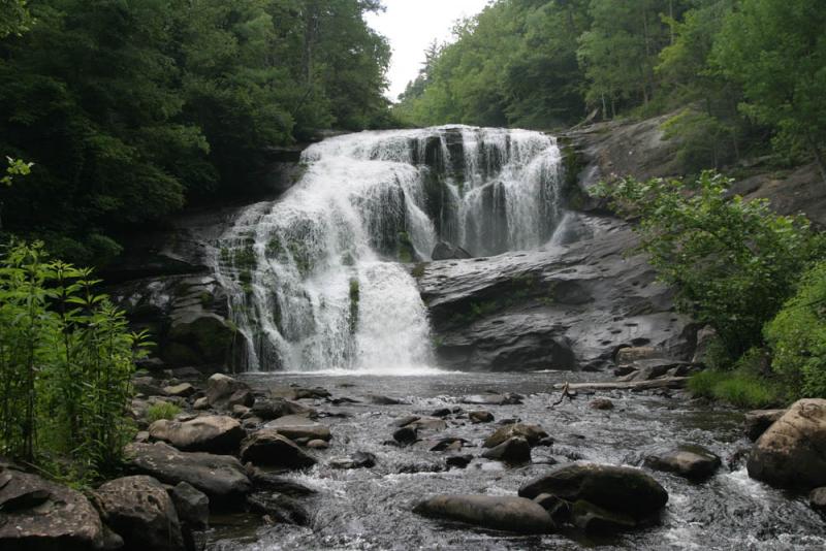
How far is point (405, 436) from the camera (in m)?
8.727
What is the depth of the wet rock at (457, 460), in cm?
746.1
